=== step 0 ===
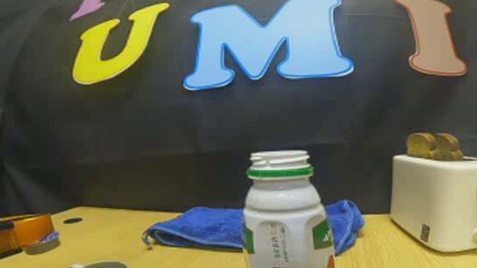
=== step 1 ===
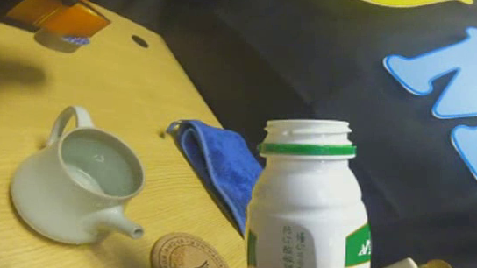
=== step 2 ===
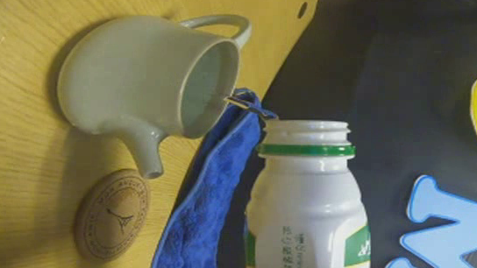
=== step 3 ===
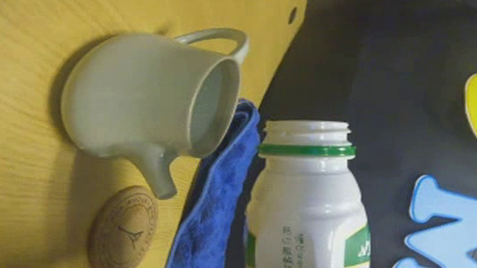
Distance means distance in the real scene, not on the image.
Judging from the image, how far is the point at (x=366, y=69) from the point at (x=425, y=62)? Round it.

0.15 m or so.

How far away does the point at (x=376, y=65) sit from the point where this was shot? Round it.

0.47 m, roughly.

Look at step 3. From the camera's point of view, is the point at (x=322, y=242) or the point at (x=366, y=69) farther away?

The point at (x=366, y=69), by depth.

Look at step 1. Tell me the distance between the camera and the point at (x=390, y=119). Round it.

Roughly 0.46 m from the viewpoint.

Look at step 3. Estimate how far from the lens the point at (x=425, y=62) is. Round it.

Roughly 0.45 m from the viewpoint.

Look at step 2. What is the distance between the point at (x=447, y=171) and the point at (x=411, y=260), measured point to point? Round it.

The distance is about 0.24 m.

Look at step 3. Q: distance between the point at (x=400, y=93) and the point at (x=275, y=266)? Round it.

Looks like 0.50 m.

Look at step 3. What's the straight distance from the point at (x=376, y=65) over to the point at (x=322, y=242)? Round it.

~0.50 m

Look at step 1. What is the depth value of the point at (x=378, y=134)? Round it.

About 0.46 m.

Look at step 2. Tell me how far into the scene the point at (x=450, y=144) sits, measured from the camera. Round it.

Its depth is about 0.44 m.

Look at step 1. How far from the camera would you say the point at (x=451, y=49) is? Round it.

Around 0.41 m.

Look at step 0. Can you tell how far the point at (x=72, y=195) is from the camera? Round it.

Estimated at 0.86 m.

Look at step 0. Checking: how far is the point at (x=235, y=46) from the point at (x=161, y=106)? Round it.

Roughly 0.25 m.

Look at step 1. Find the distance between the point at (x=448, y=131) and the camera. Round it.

It's 0.40 m away.

